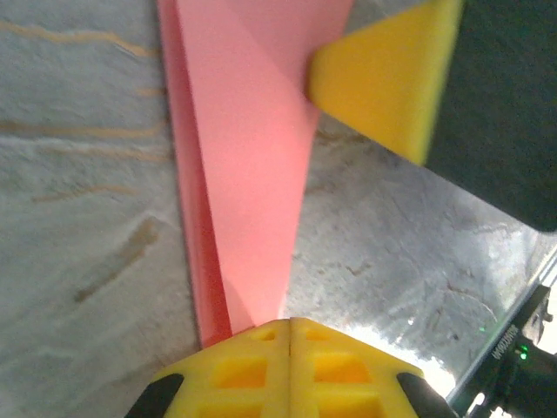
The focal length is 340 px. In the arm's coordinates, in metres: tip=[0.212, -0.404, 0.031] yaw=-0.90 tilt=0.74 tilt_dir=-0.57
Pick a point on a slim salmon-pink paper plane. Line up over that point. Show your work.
Slim salmon-pink paper plane: pixel (237, 54)
Spot straight below the gripper: (256, 316)
Error right in the picture ≈ -0.005 m
Error up in the picture ≈ 0.072 m
Picture right, in the arm's axes = (cos(yaw), sin(yaw)) = (cos(-0.90), sin(-0.90)) = (0.622, -0.783)
Picture up, in the arm's axes = (-sin(yaw), cos(yaw)) = (0.783, 0.622)
Move = error right * picture right + error up * picture up = -0.005 * (0.622, -0.783) + 0.072 * (0.783, 0.622) = (0.053, 0.049) m
Target = tip + move = (0.212, -0.404) + (0.053, 0.049) = (0.265, -0.355) m
Length of the move = sqrt(0.053^2 + 0.049^2) = 0.072 m
Lined up before the move (within 0.02 m)? 0.072 >= 0.02, so no
